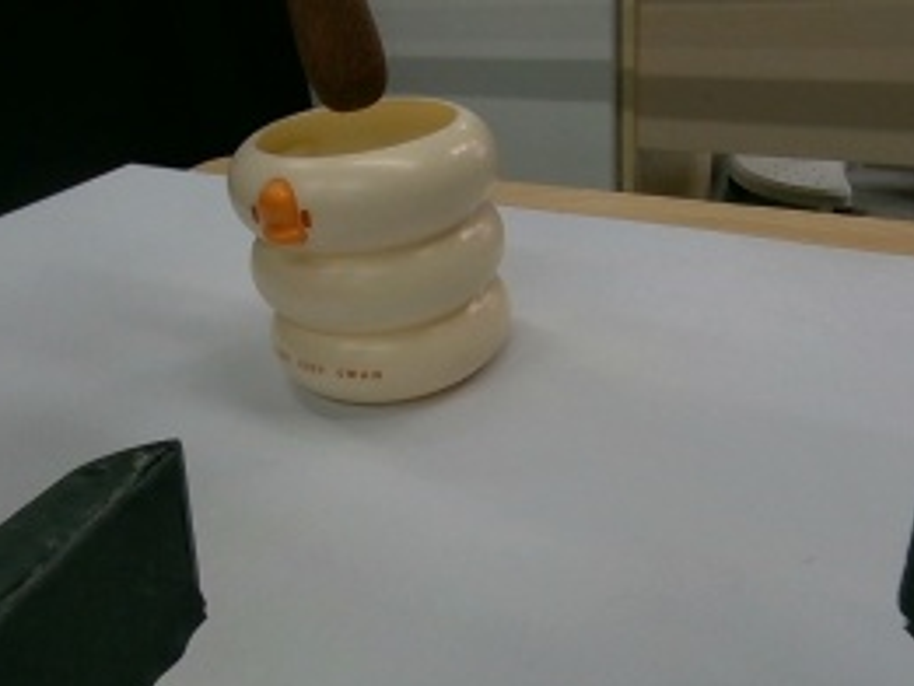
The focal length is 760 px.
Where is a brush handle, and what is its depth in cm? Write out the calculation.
Position in the image: (337, 40)
Edge pixels: (304, 60), (379, 41)
Apparent span = √((379 - 304)² + (60 - 41)²) = 77 px
True span ≈ 2.6 cm
Distance = focal length × true span / apparent span = 760 × 2.6 / 77 = 25.7 cm
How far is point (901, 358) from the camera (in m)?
0.301
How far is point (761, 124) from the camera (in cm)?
136.7
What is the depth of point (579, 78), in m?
1.443
